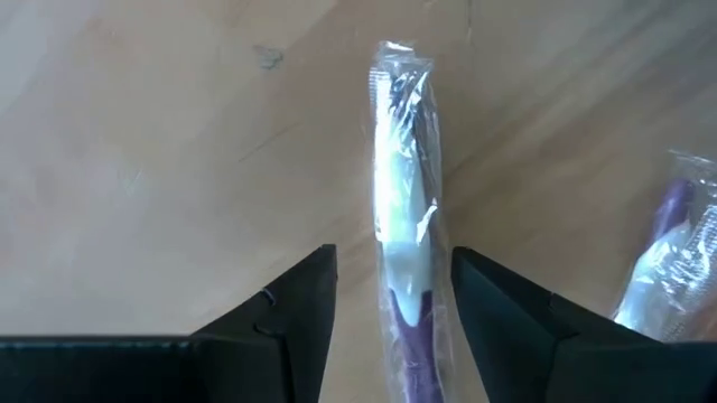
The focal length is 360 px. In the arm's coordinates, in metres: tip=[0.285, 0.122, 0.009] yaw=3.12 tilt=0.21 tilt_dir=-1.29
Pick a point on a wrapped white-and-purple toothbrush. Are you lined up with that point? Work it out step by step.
Wrapped white-and-purple toothbrush: at (400, 224)
Where the gripper would land: (394, 267)
Gap right in the image ~ 0.002 m
Gap up in the image ~ 0.015 m
Image right, in the arm's axes = (cos(yaw), sin(yaw)) = (cos(3.12), sin(3.12)) = (-1.000, 0.022)
Image up, in the arm's axes = (-sin(yaw), cos(yaw)) = (-0.022, -1.000)
Move = gap right * image right + gap up * image up = 0.002 * (-1.000, 0.022) + 0.015 * (-0.022, -1.000) = (-0.002, -0.015) m
Target = tip + move = (0.285, 0.122) + (-0.002, -0.015) = (0.283, 0.107) m
Length of the move = sqrt((-0.002)**2 + (-0.015)**2) = 0.015 m
Lined up (within 0.02 m)? 0.015 < 0.02, so yes
